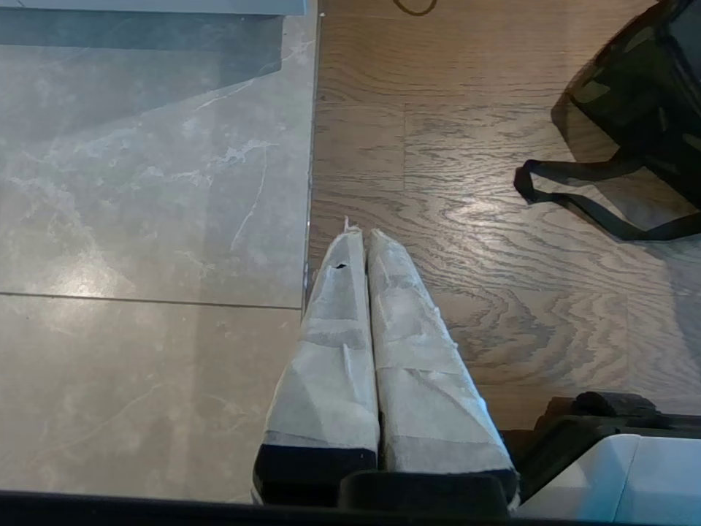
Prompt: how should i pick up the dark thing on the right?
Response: grab it by the black strap loop and lift slowly in case it's heavy.

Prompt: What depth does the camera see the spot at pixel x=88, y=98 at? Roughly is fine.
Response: About 66cm.

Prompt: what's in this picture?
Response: a wrist camera view of two tape-wrapped gripper fingers over a floor that's part grey marbled tile and part wood, with a dark bag with a black strap on the right.

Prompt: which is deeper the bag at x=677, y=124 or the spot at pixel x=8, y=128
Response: The spot at pixel x=8, y=128.

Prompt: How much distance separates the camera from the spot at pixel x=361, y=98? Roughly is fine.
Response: About 68cm.

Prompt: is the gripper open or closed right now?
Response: it looks closed, with the two fingers right next to each other.

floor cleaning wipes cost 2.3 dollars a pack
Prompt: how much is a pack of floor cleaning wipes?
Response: a pack costs 2.3 dollars.

